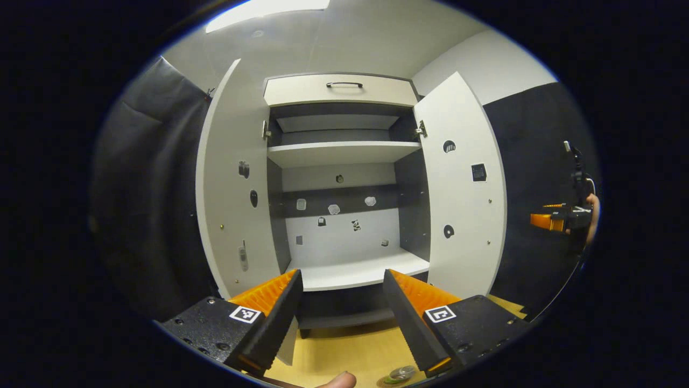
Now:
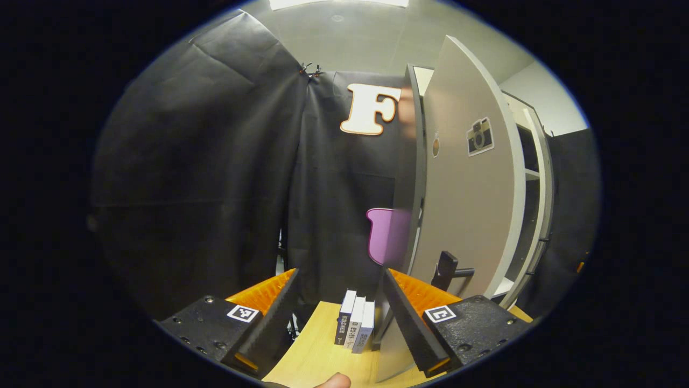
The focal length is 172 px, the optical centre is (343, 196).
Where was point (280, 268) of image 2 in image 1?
hidden
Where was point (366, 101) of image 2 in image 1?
hidden
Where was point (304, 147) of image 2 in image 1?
hidden
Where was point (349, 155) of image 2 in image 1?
hidden
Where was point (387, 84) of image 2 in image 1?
hidden
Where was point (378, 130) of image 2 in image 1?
hidden
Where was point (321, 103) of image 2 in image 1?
hidden
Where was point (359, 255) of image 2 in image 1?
hidden
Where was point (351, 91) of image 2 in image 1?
hidden
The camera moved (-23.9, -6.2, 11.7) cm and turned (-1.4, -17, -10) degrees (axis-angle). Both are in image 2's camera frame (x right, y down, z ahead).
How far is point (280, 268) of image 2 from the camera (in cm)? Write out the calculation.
In image 1: hidden, so can't triangulate
Depth by eye ≈ 65.7 cm
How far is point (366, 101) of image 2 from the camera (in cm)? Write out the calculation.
In image 1: hidden, so can't triangulate
Depth by eye ≈ 64.1 cm
